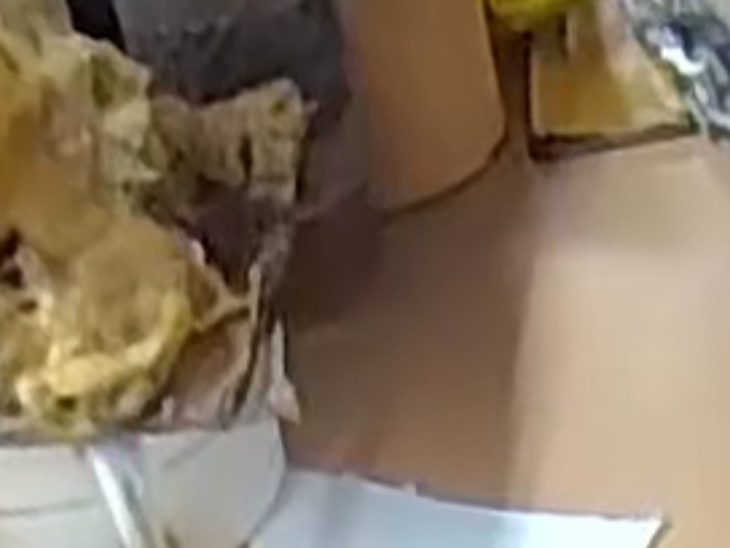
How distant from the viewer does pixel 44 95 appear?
422 mm

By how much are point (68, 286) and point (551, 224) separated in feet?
0.571

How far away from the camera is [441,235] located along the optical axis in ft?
1.824

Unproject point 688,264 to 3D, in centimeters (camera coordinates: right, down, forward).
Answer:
(8.5, -0.2, 54.2)

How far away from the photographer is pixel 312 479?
1.611ft

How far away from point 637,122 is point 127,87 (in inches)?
7.91

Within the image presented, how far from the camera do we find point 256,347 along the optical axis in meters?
0.422

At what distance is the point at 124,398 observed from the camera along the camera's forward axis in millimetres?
411

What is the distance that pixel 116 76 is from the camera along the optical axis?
1.421 feet

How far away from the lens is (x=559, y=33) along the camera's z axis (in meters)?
0.628

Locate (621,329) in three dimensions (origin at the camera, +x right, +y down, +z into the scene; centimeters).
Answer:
(6.5, 1.4, 52.4)

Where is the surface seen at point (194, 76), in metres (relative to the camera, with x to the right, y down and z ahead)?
(-0.041, -0.048, 0.508)

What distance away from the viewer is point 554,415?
0.503 meters

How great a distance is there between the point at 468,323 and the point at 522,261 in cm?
2.9

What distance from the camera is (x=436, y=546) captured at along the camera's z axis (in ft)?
1.527

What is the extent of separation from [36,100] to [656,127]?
22.4 cm
